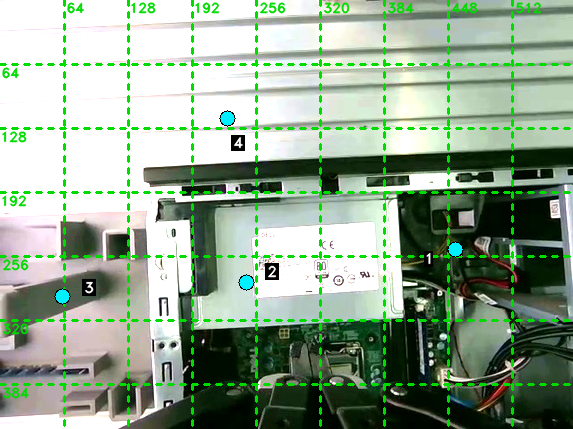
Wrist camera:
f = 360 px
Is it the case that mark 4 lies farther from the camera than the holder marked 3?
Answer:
yes
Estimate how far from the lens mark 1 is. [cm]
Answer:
The distance between the lens and mark 1 is 37.0 centimetres.
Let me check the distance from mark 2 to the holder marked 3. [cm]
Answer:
The straight-line distance between mark 2 and the holder marked 3 is 19.0 centimetres.
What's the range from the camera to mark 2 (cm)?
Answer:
The camera is separated from mark 2 by 22.2 centimetres.
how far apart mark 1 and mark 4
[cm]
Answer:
Measured in 3D, the distance from mark 1 to mark 4 is 27.9 centimetres.
